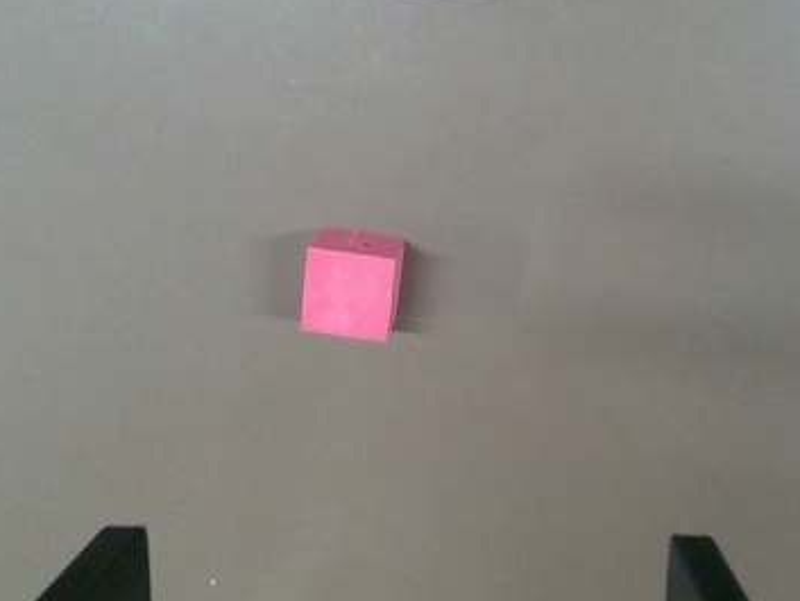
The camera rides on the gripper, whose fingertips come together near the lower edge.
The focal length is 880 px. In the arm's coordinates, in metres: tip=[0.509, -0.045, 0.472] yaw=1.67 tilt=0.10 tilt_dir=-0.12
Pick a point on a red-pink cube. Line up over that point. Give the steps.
Red-pink cube: at (354, 266)
Where the gripper would land: (465, 216)
Offset right in the image ≈ -0.073 m
Offset up in the image ≈ -0.024 m
Image right, in the arm's axes = (cos(yaw), sin(yaw)) = (cos(1.67), sin(1.67)) = (-0.099, 0.995)
Image up, in the arm's axes = (-sin(yaw), cos(yaw)) = (-0.995, -0.099)
Move = offset right × image right + offset up × image up = -0.073 × (-0.099, 0.995) + (-0.024) × (-0.995, -0.099) = (0.031, -0.070) m
New position = tip + move = (0.509, -0.045) + (0.031, -0.070) = (0.540, -0.115) m
Distance to move = √(0.031² + (-0.070)²) = 0.077 m
Lined up already (within 0.02 m)? 0.077 ≥ 0.02, so no
